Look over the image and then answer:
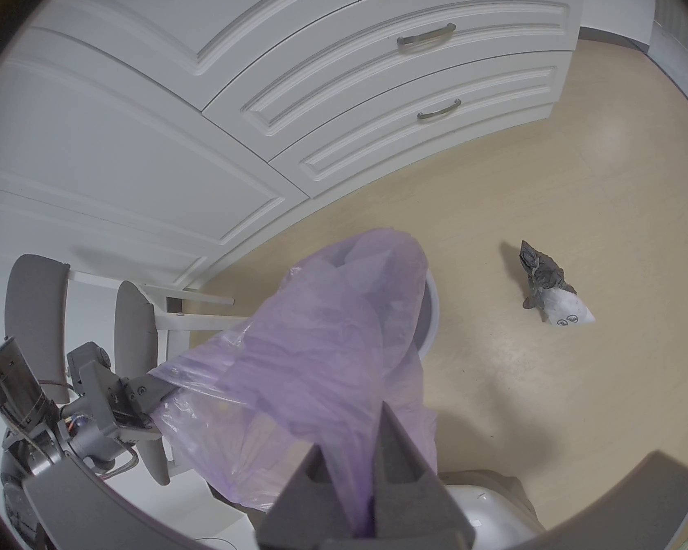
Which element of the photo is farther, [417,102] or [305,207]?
[305,207]

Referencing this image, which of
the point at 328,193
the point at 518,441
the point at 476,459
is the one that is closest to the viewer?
the point at 518,441

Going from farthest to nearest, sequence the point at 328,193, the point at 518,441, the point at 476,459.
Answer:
the point at 328,193
the point at 476,459
the point at 518,441

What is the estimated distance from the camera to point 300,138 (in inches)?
16.30

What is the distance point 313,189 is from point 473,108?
0.468 m

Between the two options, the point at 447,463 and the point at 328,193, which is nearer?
the point at 447,463

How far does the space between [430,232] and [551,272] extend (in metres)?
0.297

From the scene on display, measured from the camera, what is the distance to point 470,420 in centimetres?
38.3

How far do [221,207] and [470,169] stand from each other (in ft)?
2.255

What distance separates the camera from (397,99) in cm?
36.3

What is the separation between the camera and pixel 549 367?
32.7 centimetres

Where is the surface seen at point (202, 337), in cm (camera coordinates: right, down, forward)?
(-68.0, 28.7, 88.2)

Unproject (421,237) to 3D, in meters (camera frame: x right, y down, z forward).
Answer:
(0.199, -0.099, 0.525)

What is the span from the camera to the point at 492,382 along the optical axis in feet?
1.256

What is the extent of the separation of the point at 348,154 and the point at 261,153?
0.204 m

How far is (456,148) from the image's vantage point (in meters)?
0.518

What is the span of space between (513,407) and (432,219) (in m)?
0.508

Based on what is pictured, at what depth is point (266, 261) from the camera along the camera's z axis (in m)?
0.759

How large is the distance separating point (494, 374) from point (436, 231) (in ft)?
1.242

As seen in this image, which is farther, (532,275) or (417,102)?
(417,102)

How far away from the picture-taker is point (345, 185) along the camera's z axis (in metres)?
0.603

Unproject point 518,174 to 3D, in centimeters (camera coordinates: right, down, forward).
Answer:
(45.7, -27.8, 43.1)

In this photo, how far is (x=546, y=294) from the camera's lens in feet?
1.064
